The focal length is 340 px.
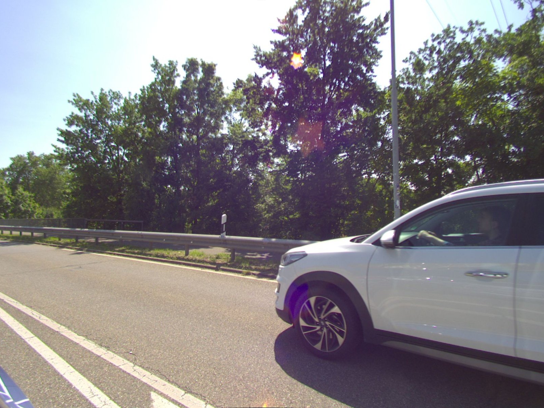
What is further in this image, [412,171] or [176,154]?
[176,154]

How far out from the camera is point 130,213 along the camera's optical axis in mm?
21413

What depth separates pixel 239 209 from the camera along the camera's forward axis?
16605 mm

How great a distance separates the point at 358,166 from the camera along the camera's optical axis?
1280cm

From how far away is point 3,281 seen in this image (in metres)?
7.75

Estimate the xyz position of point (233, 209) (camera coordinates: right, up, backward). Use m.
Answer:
(-1.93, -0.27, -16.99)

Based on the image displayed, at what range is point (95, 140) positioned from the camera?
24.0 meters

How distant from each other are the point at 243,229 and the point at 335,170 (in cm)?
646

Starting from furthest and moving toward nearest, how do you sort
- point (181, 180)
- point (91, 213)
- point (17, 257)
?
point (91, 213) → point (181, 180) → point (17, 257)

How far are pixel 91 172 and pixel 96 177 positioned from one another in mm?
707

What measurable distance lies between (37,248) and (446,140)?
17.5m

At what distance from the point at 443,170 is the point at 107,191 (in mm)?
19166

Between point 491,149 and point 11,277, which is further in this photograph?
point 491,149

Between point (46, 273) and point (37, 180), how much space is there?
82.4 metres

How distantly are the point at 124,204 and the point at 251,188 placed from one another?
9.46m

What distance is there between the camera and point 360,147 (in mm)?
13479

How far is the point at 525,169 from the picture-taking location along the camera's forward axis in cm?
999

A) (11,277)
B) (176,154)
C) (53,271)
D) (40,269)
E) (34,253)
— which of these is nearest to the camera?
(11,277)

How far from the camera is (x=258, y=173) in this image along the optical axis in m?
17.6

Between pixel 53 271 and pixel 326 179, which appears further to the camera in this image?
pixel 326 179

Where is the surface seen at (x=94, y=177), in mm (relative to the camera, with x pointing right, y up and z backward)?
(-12012, 1764, -22600)

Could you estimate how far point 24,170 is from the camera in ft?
253

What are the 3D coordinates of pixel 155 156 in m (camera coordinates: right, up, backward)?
(-6.17, 2.46, -17.82)
